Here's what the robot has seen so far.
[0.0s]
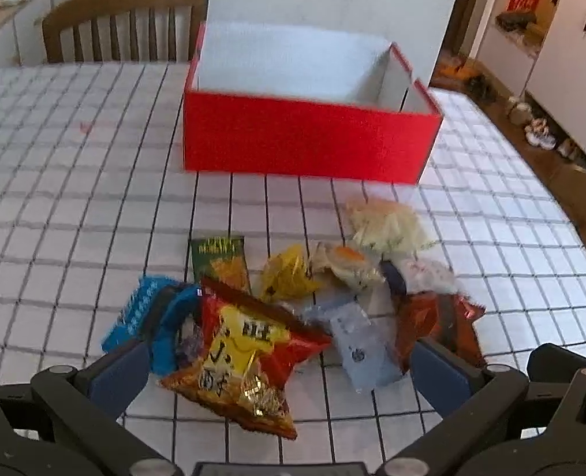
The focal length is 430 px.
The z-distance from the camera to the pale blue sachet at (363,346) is 33.1 cm.
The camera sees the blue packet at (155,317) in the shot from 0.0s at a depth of 29.8 cm.
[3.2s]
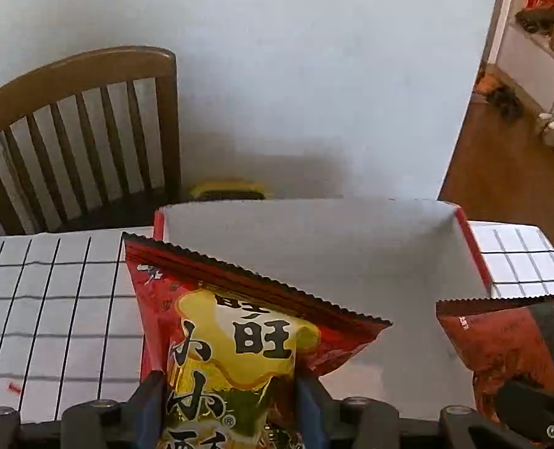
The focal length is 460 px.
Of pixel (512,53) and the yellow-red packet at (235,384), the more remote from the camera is pixel (512,53).
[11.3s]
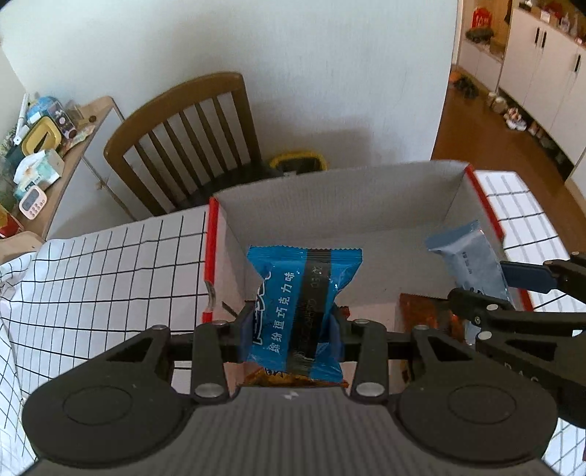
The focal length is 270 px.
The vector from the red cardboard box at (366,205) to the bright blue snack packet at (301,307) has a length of 19.7 cm.
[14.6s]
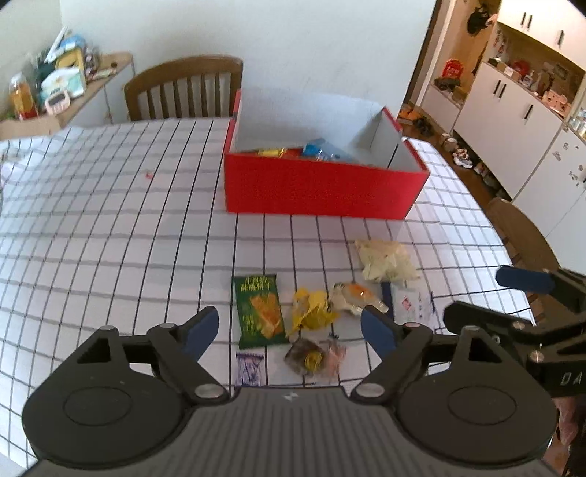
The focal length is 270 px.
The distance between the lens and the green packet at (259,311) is 28.9 cm.
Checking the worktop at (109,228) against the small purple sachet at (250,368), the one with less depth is the small purple sachet.
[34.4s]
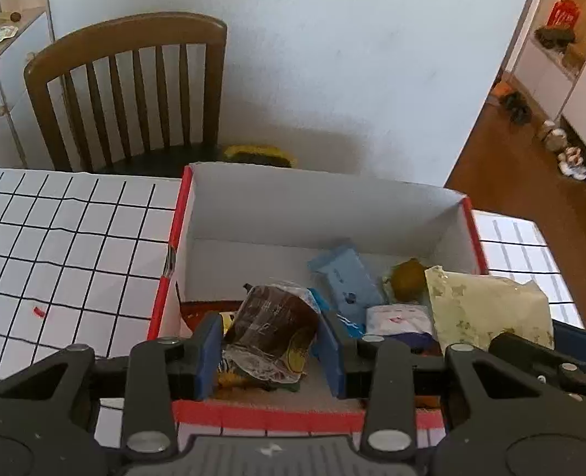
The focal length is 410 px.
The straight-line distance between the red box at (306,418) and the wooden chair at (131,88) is 84.6 cm.
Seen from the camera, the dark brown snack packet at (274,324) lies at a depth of 14.2 cm.
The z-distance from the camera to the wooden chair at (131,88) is 85.2 cm.
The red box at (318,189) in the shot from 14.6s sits 35.0 cm from the camera.
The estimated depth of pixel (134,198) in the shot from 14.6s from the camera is 38.0 cm.
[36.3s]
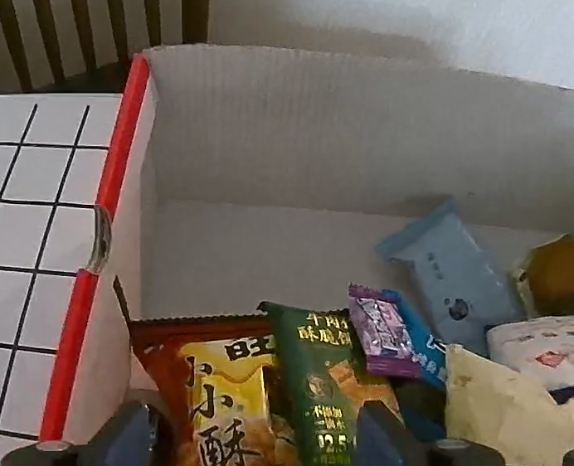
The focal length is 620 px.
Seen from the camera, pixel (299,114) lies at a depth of 30.4 cm.
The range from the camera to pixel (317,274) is 33.7 cm.
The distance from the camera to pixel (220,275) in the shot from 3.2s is 14.3 cm.
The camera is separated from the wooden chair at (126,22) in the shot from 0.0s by 97.6 cm.
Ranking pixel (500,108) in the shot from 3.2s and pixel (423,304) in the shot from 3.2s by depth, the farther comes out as pixel (500,108) in the shot from 3.2s.
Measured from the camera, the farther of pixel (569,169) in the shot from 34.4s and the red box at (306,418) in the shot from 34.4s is pixel (569,169) in the shot from 34.4s.
